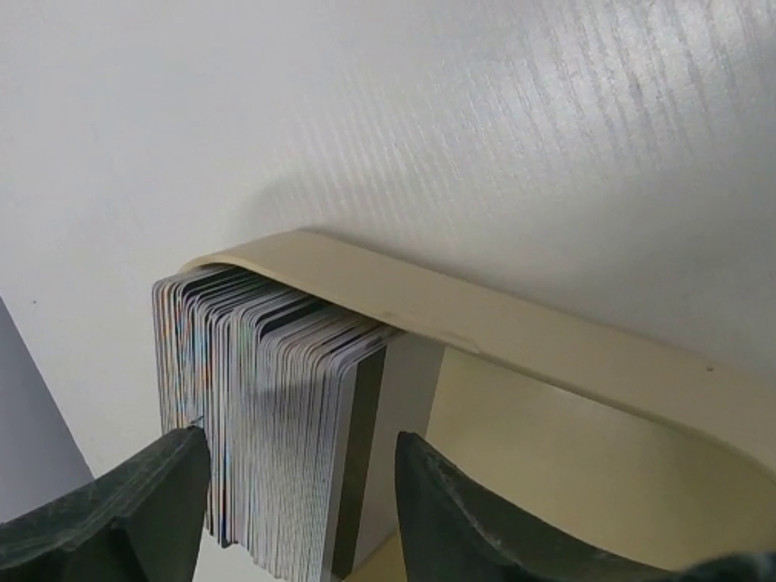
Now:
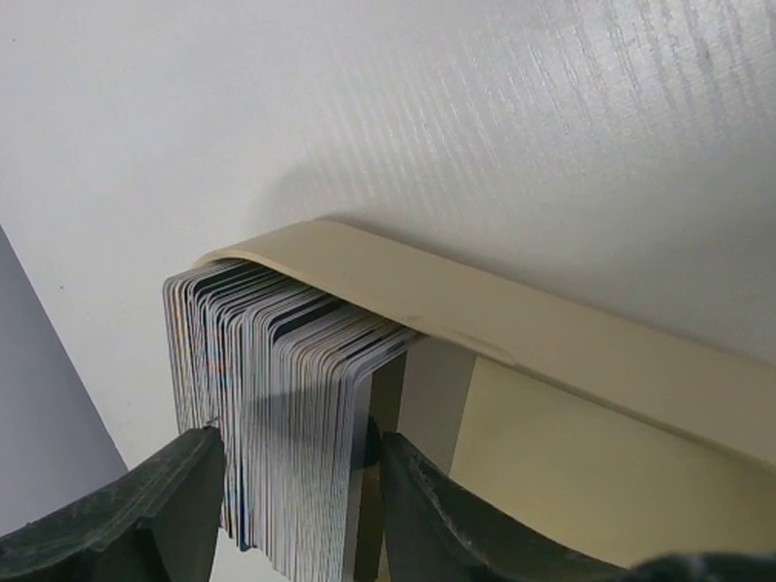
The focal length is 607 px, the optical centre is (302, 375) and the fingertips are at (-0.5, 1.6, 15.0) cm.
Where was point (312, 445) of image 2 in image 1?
[296, 438]
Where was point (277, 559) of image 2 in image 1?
[258, 554]
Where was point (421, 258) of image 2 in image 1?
[393, 264]
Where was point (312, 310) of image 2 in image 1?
[296, 310]
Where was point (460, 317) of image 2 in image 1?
[431, 312]
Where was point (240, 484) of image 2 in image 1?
[223, 481]
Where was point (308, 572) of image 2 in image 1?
[289, 565]
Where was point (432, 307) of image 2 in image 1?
[406, 305]
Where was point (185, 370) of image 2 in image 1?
[170, 371]
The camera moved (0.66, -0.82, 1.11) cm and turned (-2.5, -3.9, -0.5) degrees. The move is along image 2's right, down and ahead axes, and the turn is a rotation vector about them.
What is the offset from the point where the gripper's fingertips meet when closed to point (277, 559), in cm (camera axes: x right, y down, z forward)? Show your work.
Same point in image 1: (258, 554)
Lens distortion: small
With the camera's turn undone = (258, 554) rotated by (2.5, 3.9, 0.5) degrees = (298, 525)
Shift in y = 525 − 559 = -34 px
Pixels from centre = 525 − 375 = 150 px
Depth = (focal length × move down − pixels from centre × move ahead) / shift = (607 × (-0.82) − 150 × 1.11) / (-34) = (-497.74 − 166.5) / (-34) = -664.24 / (-34) = 19.5 cm
Right of the camera = (x − centre x) × depth / focal length = (277 − 302) × 19.5 / 607 = -0.8 cm
Down from the camera = (y − centre y) × depth / focal length = (559 − 375) × 19.5 / 607 = 5.9 cm
Offset = (right, down, depth) − fingertips = (-0.8, 5.9, 19.5) − (-0.5, 1.6, 15.0) = (-0.3, 4.3, 4.5) cm
Is that point where the fingertips would close? no
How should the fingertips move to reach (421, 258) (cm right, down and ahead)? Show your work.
Same point in image 1: (393, 264)
Lens distortion: small
With the camera's turn undone = (393, 264) rotated by (2.5, 3.9, 0.5) degrees = (438, 236)
Shift in y = 236 − 258 = -22 px
Pixels from centre = 236 − 375 = -139 px
Depth = (focal length × move down − pixels from centre × move ahead) / shift = (607 × (-0.82) − (-139) × 1.11) / (-22) = (-497.74 − (-154.29)) / (-22) = -343.45 / (-22) = 15.6 cm
Right of the camera = (x − centre x) × depth / focal length = (421 − 302) × 15.6 / 607 = 3.1 cm
Down from the camera = (y − centre y) × depth / focal length = (258 − 375) × 15.6 / 607 = -3.0 cm
Offset = (right, down, depth) − fingertips = (3.1, -3.0, 15.6) − (-0.5, 1.6, 15.0) = (3.6, -4.6, 0.6) cm
Is that point where the fingertips would close? no
